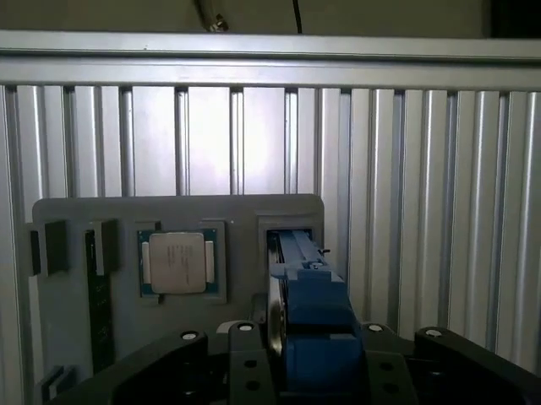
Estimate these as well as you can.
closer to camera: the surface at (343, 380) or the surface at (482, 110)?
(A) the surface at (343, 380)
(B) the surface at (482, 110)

(A)

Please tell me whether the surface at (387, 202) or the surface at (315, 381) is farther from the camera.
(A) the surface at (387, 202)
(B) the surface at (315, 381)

(A)

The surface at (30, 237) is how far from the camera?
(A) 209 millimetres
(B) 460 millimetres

(A)

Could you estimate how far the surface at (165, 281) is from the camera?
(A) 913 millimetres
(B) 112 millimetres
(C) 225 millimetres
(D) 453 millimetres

(C)

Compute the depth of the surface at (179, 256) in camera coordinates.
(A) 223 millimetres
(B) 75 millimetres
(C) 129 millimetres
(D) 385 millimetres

(A)

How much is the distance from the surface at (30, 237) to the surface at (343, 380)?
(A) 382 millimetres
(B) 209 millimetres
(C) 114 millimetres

(B)

